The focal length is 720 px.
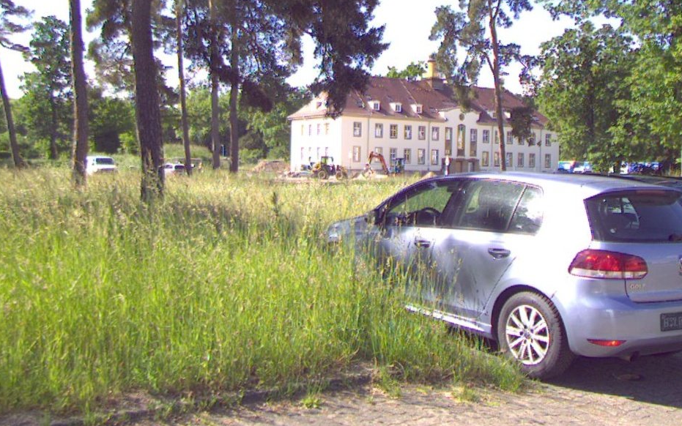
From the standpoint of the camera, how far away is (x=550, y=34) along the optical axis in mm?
79128

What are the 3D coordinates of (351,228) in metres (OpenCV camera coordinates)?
(0.10, 0.13, 6.87)

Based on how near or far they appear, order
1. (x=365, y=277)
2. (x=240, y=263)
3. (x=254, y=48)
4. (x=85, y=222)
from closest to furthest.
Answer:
(x=85, y=222), (x=240, y=263), (x=365, y=277), (x=254, y=48)

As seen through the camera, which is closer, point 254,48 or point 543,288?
point 543,288

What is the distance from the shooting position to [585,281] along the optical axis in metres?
5.02

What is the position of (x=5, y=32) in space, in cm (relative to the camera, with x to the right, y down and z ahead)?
(-2486, -1287, 5201)

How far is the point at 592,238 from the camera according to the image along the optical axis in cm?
504

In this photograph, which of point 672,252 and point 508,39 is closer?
point 672,252

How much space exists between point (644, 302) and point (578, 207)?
761 mm

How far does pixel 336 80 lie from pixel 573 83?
7050 centimetres

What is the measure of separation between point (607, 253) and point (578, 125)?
76680mm

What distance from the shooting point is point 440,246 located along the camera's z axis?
6.34 metres

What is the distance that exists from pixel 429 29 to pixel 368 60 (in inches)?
2042

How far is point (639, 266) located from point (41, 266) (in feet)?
13.2

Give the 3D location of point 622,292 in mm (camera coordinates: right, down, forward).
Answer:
(1944, 523, 5104)

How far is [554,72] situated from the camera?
77813mm

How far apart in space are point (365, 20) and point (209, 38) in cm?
398

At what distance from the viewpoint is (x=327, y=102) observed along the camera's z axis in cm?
1070

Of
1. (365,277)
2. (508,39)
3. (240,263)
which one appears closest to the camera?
(240,263)

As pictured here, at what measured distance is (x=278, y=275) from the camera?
547 centimetres

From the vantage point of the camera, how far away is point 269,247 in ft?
18.2

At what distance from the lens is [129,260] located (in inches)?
202
